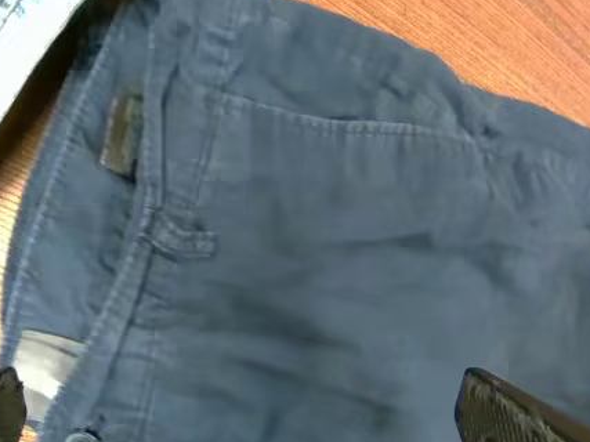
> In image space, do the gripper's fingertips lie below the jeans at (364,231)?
Yes.
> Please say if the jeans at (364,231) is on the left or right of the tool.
From what I can see, right.
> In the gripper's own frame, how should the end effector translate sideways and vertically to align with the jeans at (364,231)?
Shift 6.8 cm right and 3.9 cm down.
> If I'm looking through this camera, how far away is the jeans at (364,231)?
About 25.5 cm.
